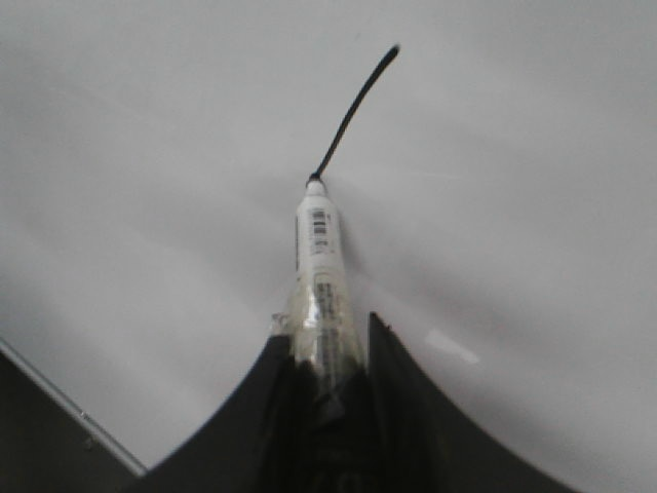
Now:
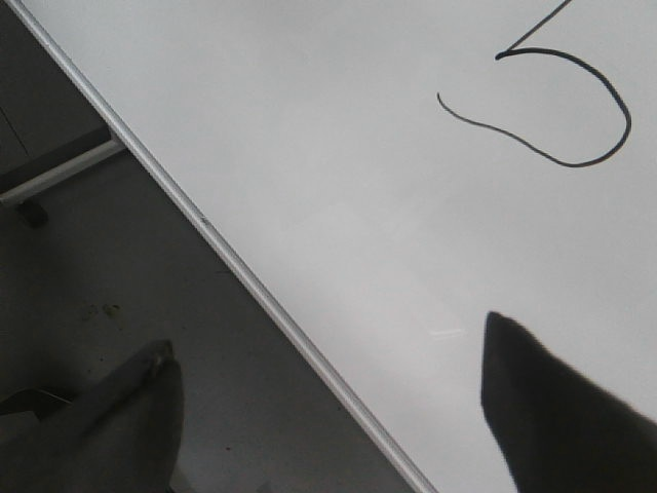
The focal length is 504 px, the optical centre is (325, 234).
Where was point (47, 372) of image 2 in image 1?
out of view
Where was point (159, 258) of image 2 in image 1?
hidden
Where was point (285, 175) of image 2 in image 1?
[133, 370]
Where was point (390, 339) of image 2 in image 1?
out of view
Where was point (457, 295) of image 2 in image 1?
out of view
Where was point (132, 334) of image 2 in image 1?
hidden
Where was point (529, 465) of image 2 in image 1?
on the gripper
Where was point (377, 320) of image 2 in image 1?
out of view
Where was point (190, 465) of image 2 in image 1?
out of view
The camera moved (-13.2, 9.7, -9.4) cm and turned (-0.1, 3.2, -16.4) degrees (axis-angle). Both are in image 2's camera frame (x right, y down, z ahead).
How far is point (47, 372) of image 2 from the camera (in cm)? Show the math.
Match in image 1: out of view, so can't triangulate
Estimated depth: about 105.4 cm
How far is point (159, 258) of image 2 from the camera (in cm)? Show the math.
Match in image 1: hidden, so can't triangulate
Estimated depth: about 120.4 cm
